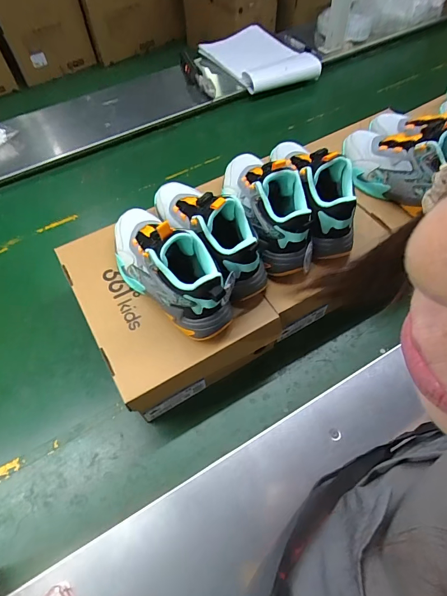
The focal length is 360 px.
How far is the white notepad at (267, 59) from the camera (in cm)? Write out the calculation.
Opposite edges: (198, 46), (321, 73)
Real span across the line of sight ≈ 39.7 cm
Span in pixels = √((321 - 198)² + (73 - 46)²) = 126 px
Depth = focal length × real span / span in pixels = 360 × 39.7 / 126 = 113.4 cm
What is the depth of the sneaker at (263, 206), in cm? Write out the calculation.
Opposite edges: (240, 154), (305, 271)
Real span across the line of sight ≈ 21.2 cm
Span in pixels = √((305 - 240)² + (271 - 154)²) = 134 px
Depth = focal length × real span / span in pixels = 360 × 21.2 / 134 = 57.0 cm
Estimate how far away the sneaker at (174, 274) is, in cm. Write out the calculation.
Opposite edges: (116, 222), (232, 318)
Real span across the line of sight ≈ 21.5 cm
Span in pixels = √((232 - 116)² + (318 - 222)²) = 151 px
Depth = focal length × real span / span in pixels = 360 × 21.5 / 151 = 51.3 cm
